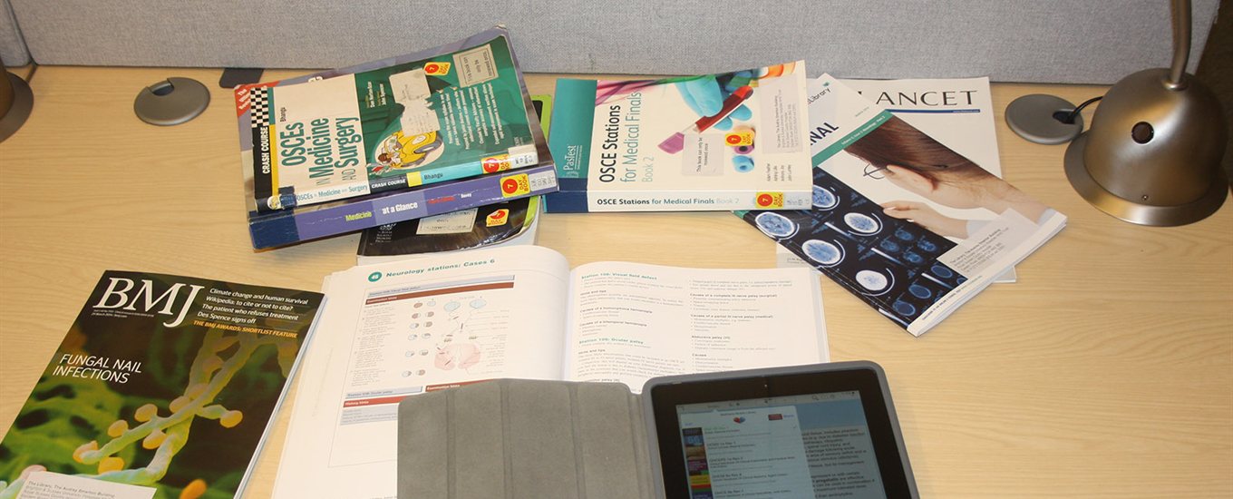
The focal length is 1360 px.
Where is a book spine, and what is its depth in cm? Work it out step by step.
Pixel: (397, 207)
Edge pixels: (252, 233), (555, 177)
Apparent span = √((555 − 252)² + (233 − 177)²) = 308 px
Actual span ≈ 24.6 cm
Distance = focal length × actual span / apparent span = 1360 × 24.6 / 308 = 108.6 cm
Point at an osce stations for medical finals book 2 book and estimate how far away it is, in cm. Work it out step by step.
Pixel: (684, 143)
Edge pixels: (552, 151), (807, 133)
Apparent span = √((807 − 552)² + (151 − 133)²) = 256 px
Actual span ≈ 21.2 cm
Distance = focal length × actual span / apparent span = 1360 × 21.2 / 256 = 112.6 cm
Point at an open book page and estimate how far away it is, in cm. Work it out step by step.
Pixel: (689, 321)
Edge pixels: (568, 327), (820, 317)
Apparent span = √((820 − 568)² + (327 − 317)²) = 252 px
Actual span ≈ 19.2 cm
Distance = focal length × actual span / apparent span = 1360 × 19.2 / 252 = 103.6 cm
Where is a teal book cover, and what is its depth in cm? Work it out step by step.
Pixel: (389, 125)
Edge pixels: (240, 152), (529, 100)
Apparent span = √((529 − 240)² + (152 − 100)²) = 294 px
Actual span ≈ 24.2 cm
Distance = focal length × actual span / apparent span = 1360 × 24.2 / 294 = 111.9 cm
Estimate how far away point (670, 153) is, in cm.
112.9
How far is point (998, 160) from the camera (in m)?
1.139
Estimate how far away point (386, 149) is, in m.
1.105
